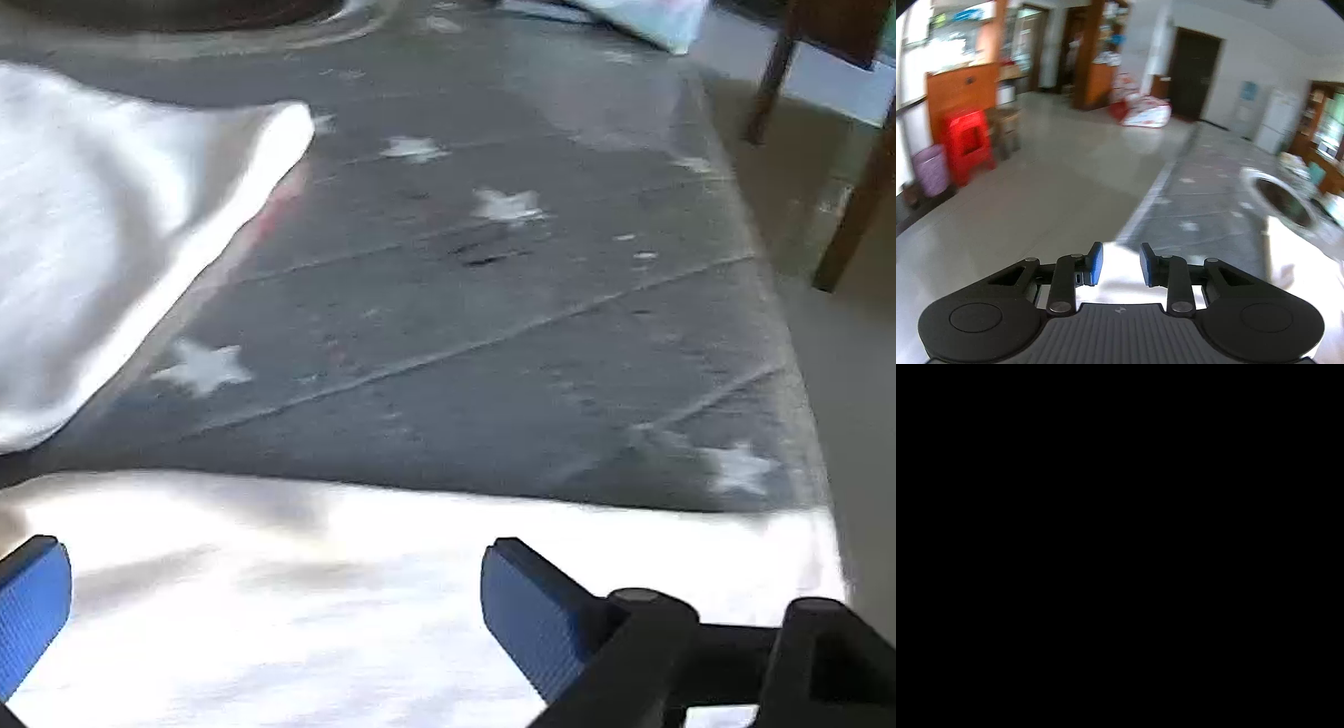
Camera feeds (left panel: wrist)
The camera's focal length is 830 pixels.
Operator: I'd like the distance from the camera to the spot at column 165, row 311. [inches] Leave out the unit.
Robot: 8.9
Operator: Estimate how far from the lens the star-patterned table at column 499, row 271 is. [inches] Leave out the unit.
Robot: 11.1
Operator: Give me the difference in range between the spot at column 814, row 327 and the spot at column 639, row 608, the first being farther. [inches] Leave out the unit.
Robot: 60.1
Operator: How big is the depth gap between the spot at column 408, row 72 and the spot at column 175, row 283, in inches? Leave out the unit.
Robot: 6.9
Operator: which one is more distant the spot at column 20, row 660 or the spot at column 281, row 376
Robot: spot at column 281, row 376
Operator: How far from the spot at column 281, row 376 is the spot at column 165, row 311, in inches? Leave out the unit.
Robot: 1.6
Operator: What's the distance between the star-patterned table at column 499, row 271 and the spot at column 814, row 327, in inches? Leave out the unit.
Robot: 60.7
